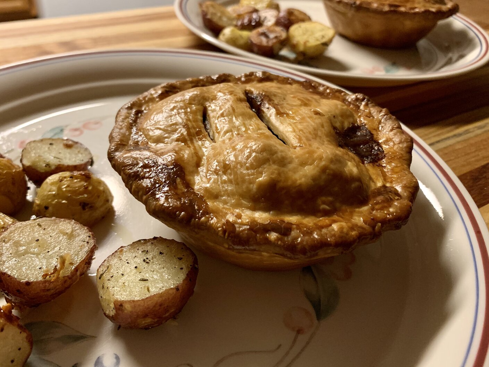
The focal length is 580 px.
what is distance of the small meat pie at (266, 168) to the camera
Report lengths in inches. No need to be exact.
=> 10in
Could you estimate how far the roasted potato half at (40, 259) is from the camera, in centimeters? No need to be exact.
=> 24cm
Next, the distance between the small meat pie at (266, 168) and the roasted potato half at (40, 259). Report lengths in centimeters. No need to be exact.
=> 10cm
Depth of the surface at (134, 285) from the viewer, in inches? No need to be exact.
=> 9in
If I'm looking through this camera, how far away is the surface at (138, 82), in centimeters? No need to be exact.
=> 35cm
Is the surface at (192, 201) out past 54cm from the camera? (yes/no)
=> No
